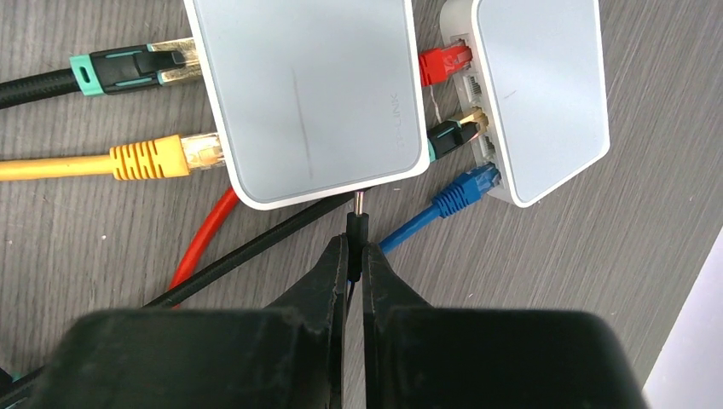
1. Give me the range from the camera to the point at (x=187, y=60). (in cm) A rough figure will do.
12 centimetres
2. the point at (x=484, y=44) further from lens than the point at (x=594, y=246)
No
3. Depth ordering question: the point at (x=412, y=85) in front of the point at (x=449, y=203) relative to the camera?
Yes
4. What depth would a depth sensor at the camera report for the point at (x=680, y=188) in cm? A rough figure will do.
28 centimetres
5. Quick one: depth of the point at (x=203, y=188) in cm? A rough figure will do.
14 centimetres
